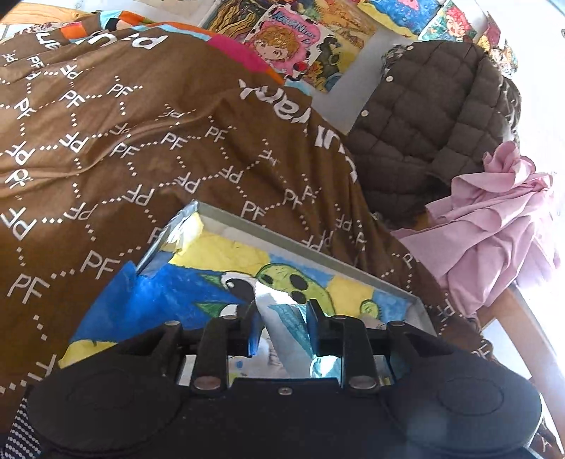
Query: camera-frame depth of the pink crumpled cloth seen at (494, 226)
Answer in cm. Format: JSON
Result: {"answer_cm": 35.6}
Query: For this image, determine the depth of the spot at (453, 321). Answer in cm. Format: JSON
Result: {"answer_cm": 32.3}
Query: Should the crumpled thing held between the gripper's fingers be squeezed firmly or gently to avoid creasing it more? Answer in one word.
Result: Gently
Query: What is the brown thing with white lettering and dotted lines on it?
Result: It is a large piece of printed fabric, like a blanket or bed cover.
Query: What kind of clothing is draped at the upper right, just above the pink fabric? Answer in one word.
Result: Jacket
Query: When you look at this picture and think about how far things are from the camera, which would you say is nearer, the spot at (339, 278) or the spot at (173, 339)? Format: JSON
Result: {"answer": "spot at (173, 339)"}
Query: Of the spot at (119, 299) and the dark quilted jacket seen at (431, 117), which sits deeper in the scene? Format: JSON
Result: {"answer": "dark quilted jacket seen at (431, 117)"}
